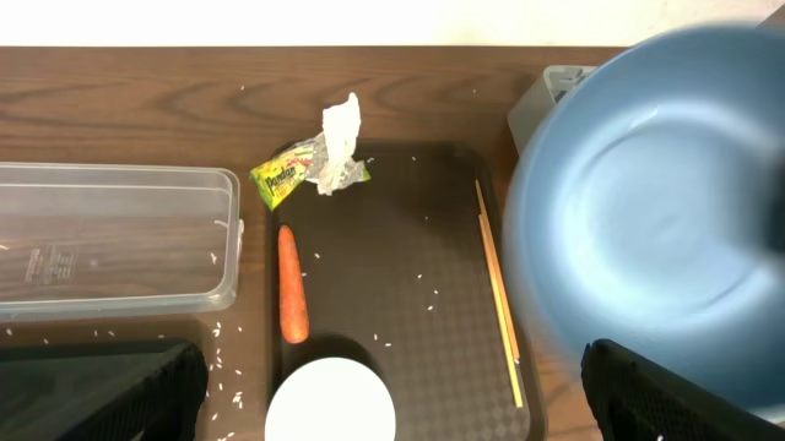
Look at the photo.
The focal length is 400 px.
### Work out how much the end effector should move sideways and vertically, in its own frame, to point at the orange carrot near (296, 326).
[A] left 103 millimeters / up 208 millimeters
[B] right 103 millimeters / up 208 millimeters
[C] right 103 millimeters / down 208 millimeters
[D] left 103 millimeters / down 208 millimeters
[D]

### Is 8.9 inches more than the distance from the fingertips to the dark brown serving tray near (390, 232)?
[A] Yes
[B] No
[B]

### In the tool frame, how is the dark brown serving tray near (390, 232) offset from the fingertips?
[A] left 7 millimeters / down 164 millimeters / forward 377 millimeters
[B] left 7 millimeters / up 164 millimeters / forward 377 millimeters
[A]

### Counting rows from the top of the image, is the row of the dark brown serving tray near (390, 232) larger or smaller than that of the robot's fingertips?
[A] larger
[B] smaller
[B]

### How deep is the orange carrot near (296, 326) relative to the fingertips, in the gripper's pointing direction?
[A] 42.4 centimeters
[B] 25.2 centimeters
[B]

